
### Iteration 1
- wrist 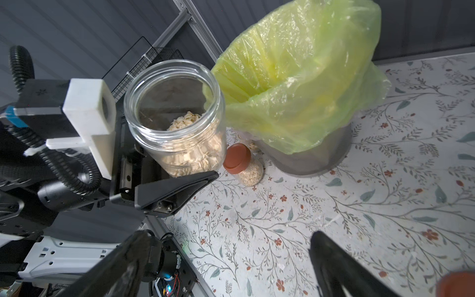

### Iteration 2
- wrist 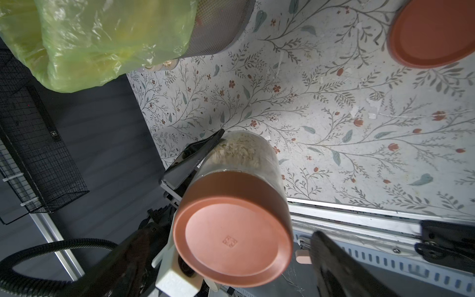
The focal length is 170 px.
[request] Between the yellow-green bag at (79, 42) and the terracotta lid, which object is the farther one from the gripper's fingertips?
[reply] the yellow-green bag
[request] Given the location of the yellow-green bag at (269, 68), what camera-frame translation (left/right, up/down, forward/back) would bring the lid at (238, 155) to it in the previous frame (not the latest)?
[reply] right: 74 millimeters, up: 199 millimeters, back: 45 millimeters
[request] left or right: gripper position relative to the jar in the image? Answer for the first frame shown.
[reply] right
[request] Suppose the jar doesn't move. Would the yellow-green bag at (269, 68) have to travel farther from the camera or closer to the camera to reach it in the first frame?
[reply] closer
